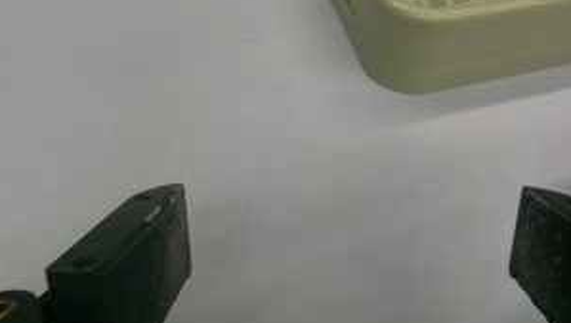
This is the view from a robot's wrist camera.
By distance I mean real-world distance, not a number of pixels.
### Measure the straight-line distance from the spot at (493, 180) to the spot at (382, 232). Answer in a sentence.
It's about 0.044m.

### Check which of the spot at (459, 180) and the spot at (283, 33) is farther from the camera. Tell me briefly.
The spot at (283, 33), I'd say.

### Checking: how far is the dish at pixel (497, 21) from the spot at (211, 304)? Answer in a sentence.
I get 0.130m.

